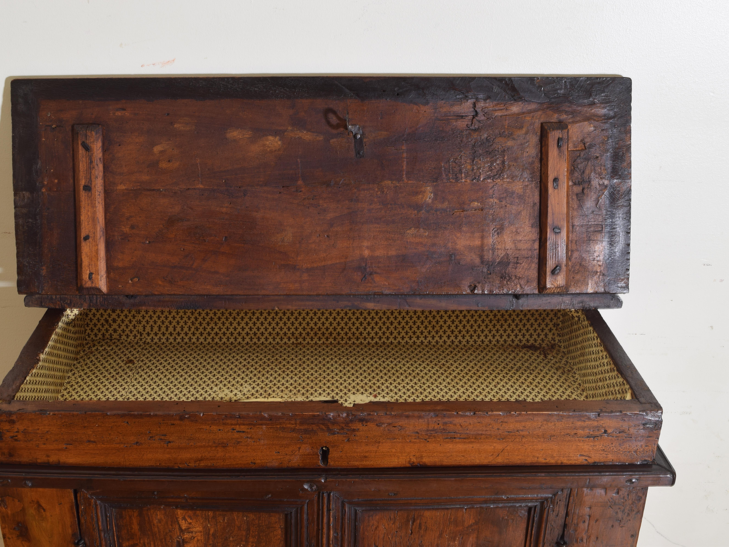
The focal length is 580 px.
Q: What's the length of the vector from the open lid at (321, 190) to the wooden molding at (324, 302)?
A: About 142 millimetres, straight-line.
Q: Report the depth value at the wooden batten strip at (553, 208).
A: 727 millimetres.
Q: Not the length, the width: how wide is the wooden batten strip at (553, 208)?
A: About 31 millimetres, judging by the image.
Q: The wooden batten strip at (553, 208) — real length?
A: About 212 millimetres.
